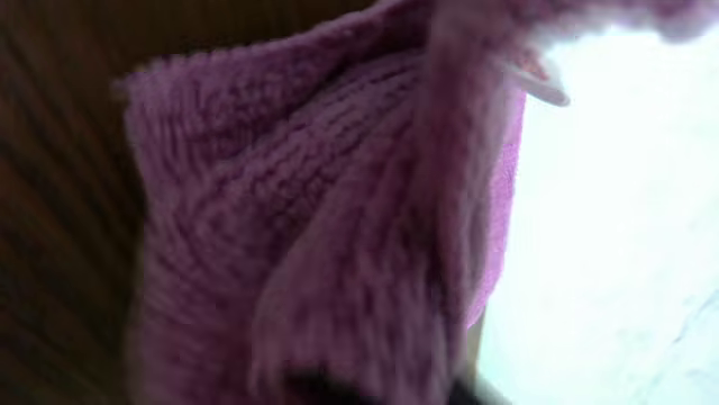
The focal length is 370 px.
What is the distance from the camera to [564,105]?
23.5 centimetres

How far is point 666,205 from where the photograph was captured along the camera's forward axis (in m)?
0.238

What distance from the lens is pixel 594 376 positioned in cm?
36.2

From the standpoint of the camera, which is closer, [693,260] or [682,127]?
[682,127]

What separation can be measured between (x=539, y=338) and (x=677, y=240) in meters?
0.166

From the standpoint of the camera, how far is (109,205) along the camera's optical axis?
66 millimetres

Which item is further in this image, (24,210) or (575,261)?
(575,261)

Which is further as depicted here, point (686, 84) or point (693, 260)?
point (693, 260)

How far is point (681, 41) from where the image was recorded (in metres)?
0.191

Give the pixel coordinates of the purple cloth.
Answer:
[315,203]

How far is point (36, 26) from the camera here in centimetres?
5.2

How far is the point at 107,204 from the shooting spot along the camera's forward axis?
66 millimetres

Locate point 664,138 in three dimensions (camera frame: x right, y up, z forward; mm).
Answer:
(183, 39, 218)

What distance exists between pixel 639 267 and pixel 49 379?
0.337 meters

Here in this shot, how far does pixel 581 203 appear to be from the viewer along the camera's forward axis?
0.870 feet

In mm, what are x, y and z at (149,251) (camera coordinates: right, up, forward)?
(-41, -9, 71)

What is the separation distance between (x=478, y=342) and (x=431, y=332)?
393 millimetres

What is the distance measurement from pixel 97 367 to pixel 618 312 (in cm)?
36.0
